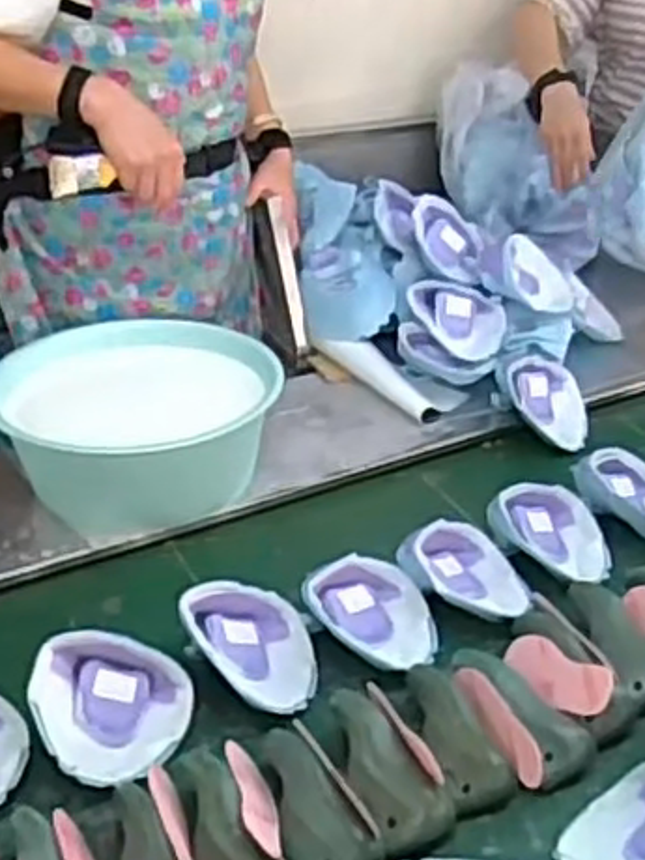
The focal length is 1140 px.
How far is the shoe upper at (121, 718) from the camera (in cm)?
96.0
